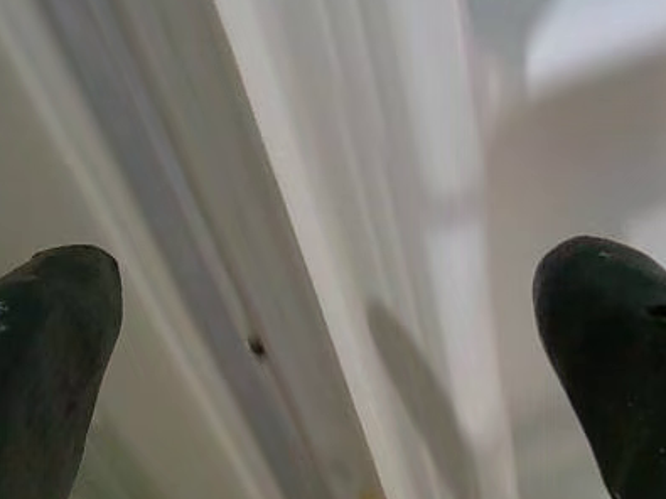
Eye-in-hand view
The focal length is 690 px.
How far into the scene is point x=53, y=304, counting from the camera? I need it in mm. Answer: 75 mm
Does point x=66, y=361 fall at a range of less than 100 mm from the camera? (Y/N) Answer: Y
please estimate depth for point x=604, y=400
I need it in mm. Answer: 85 mm
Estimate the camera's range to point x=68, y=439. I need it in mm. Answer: 77 mm
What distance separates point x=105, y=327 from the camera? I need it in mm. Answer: 90 mm
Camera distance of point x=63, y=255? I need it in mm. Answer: 89 mm
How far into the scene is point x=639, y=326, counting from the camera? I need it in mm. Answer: 77 mm
